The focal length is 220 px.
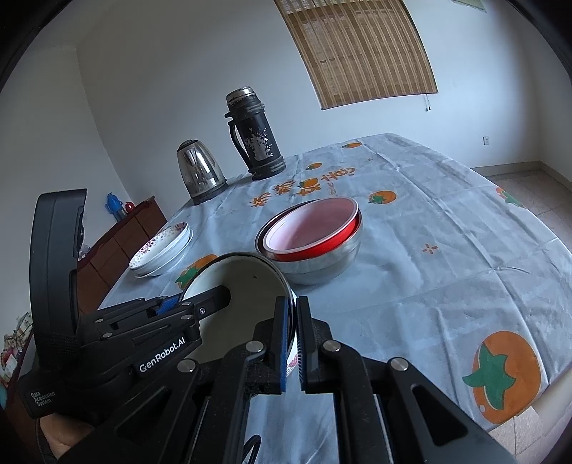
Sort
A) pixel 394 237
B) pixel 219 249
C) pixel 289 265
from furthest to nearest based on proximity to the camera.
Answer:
1. pixel 219 249
2. pixel 394 237
3. pixel 289 265

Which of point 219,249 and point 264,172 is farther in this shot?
point 264,172

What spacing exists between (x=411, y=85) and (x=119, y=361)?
7.609 ft

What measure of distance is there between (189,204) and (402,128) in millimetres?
1895

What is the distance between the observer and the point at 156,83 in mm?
1495

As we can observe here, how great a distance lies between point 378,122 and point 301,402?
82.83 inches

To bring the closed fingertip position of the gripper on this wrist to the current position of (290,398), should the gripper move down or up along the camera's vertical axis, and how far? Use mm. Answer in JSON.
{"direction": "down", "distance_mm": 95}

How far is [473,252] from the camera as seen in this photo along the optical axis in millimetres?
197

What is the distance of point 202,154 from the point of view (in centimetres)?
73.6

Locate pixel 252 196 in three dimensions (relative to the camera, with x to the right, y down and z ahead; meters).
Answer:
(-0.099, -0.138, 0.605)

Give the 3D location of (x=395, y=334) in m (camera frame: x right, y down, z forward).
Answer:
(0.098, 0.081, 0.170)

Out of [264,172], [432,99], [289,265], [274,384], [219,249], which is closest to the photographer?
[274,384]

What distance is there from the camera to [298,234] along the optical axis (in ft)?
0.974

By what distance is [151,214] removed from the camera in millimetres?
2254

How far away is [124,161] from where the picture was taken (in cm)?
205.0

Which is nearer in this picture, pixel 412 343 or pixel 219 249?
pixel 412 343

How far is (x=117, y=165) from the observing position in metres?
2.094

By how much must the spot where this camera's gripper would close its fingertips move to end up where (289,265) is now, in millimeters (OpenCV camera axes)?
(0, -18, 86)

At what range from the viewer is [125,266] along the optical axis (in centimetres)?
178.9

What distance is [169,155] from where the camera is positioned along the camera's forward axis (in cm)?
199.4

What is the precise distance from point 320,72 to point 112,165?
2.725 m

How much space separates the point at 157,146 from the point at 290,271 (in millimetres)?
2511

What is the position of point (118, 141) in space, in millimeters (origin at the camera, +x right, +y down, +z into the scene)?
(-2115, -1296, 1894)

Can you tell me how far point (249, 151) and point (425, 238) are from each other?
2.061 feet

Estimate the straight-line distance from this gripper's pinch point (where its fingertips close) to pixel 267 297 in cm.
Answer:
2.8

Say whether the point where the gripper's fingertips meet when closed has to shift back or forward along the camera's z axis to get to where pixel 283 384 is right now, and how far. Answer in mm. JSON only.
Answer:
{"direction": "back", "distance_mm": 63}

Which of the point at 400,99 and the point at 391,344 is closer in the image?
the point at 391,344
